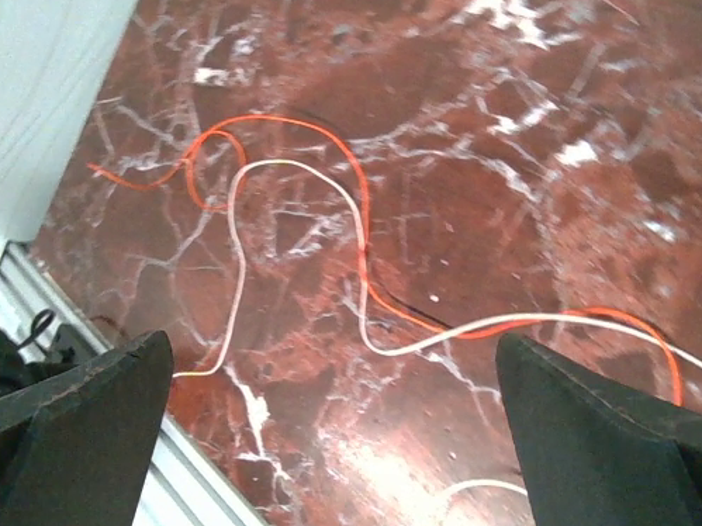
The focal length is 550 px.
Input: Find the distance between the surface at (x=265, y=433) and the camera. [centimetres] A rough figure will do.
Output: 42 centimetres.
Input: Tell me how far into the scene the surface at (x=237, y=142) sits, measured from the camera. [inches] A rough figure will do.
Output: 20 inches.
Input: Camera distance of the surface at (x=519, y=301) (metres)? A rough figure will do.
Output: 0.33 metres.
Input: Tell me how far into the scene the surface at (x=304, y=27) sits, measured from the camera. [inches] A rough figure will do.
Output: 19 inches.
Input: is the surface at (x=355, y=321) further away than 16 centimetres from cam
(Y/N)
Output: Y.
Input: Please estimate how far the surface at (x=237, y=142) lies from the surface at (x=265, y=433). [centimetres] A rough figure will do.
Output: 26 centimetres.
